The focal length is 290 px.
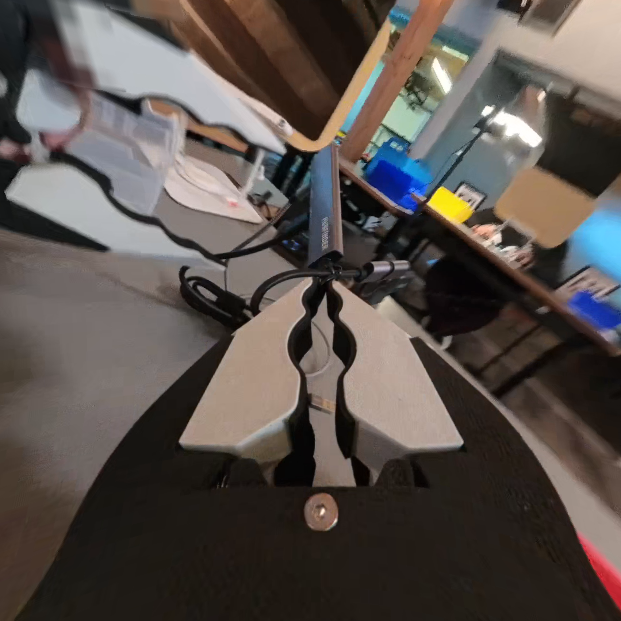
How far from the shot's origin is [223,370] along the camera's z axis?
8.5 cm

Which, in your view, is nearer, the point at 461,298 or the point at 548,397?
the point at 461,298

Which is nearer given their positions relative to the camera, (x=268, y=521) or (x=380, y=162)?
(x=268, y=521)

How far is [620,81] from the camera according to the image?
2.490m

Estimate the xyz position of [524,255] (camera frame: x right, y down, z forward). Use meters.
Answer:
(1.060, -0.273, 1.395)

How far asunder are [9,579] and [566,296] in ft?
9.003

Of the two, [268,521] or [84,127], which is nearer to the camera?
[268,521]

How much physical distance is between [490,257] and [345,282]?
48.17 inches

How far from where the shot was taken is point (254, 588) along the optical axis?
0.140ft

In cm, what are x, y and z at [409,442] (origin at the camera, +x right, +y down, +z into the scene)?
(2.2, 2.9, 6.4)

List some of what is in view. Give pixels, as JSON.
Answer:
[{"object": "bundled black cord", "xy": [330, 270]}]

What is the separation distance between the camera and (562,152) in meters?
1.159

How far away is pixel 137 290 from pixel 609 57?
4.299 metres

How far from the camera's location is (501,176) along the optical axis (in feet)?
10.530

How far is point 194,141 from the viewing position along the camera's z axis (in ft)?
2.393

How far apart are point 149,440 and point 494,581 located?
68 mm

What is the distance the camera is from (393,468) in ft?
0.194

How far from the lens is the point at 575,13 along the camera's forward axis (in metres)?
2.611
